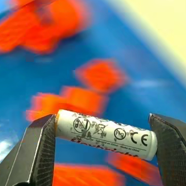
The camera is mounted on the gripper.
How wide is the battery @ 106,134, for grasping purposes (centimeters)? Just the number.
1.4

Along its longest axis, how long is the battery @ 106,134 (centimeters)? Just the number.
4.7

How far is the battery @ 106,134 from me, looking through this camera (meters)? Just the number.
0.094

